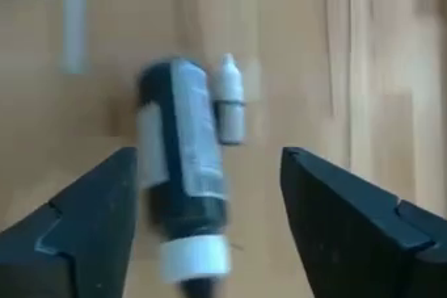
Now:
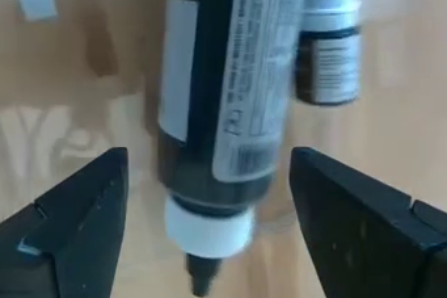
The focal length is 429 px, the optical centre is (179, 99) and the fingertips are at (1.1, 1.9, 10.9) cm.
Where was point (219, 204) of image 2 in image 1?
[197, 217]
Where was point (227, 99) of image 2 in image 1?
[183, 145]
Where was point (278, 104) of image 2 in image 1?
[213, 148]
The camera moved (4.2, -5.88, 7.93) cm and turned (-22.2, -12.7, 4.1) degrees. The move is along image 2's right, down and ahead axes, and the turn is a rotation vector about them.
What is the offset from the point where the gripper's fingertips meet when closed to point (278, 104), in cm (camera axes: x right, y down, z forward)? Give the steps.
In image 1: (213, 148)
Lens distortion: small
With the camera's turn undone = (213, 148) rotated by (22.2, 12.7, -4.1) degrees = (314, -30)
Shift in y = -30 − 104 = -134 px
Pixels from centre = -30 − 99 = -129 px
Depth = (focal length × move down − pixels from centre × move ahead) ÷ shift = (429 × (-5.88) − (-129) × 7.93) ÷ (-134) = (-2522.52 − (-1022.97)) ÷ (-134) = -1499.55 ÷ (-134) = 11.2 cm
Right of the camera = (x − centre x) × depth ÷ focal length = (278 − 179) × 11.2 ÷ 429 = 2.6 cm
Down from the camera = (y − centre y) × depth ÷ focal length = (104 − 99) × 11.2 ÷ 429 = 0.1 cm
Offset = (right, down, depth) − fingertips = (2.6, 0.1, 11.2) − (1.1, 1.9, 10.9) = (1.5, -1.8, 0.3) cm
Between the fingers? maybe
